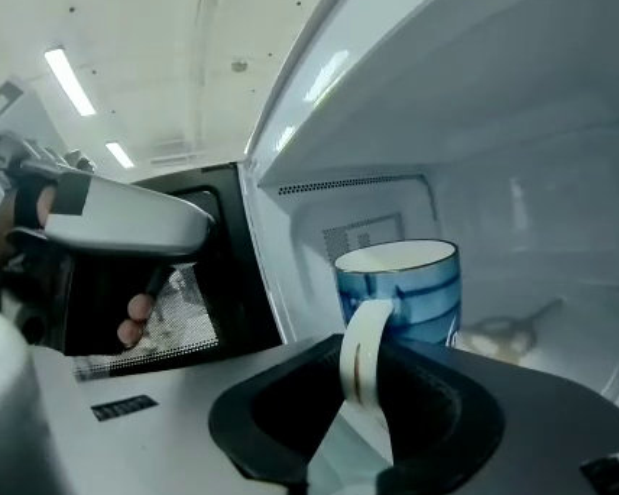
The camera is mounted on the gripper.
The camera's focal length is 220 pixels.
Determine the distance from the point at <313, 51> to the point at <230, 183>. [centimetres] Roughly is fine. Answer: I'd say 16 centimetres.
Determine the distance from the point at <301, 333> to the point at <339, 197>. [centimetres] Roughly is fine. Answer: I'd say 15 centimetres.
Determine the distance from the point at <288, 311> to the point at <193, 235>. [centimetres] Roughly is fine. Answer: I'd say 15 centimetres.
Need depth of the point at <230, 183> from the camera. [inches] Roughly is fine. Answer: It's 8 inches away.
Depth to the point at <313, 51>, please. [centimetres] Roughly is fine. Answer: About 6 centimetres from the camera.
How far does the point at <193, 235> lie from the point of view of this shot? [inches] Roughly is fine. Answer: About 4 inches.
